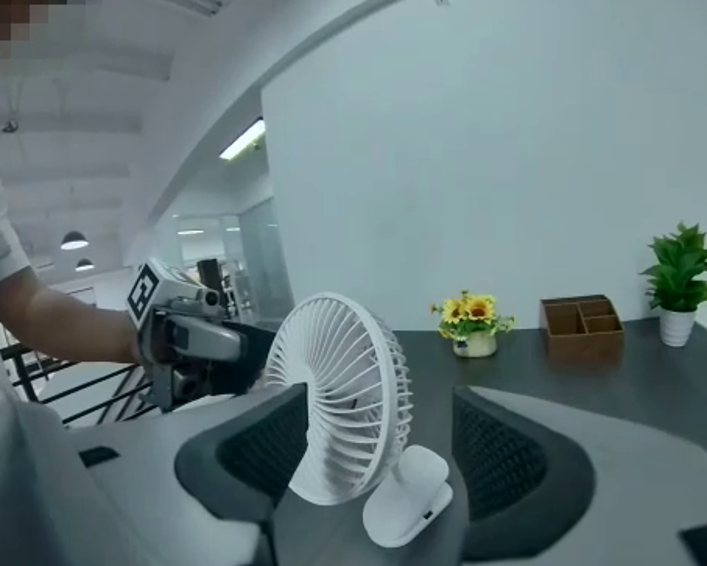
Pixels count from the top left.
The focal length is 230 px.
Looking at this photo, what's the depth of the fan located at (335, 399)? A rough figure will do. Its depth is about 14 centimetres.
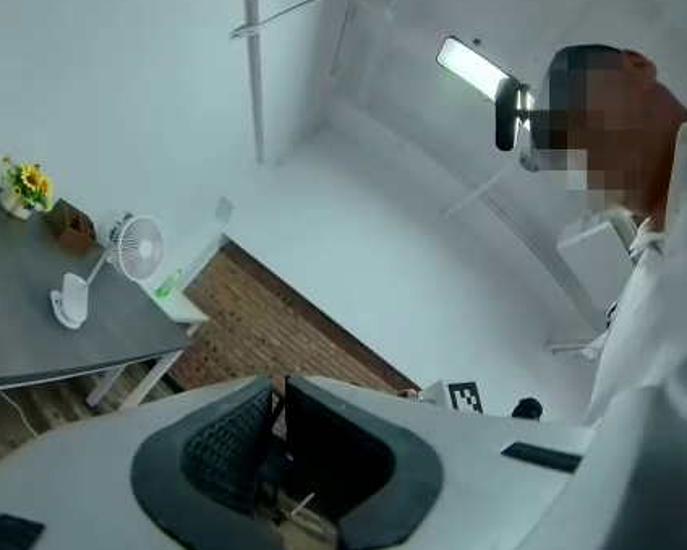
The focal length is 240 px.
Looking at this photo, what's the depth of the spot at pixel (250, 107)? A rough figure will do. Its depth is about 133 centimetres.
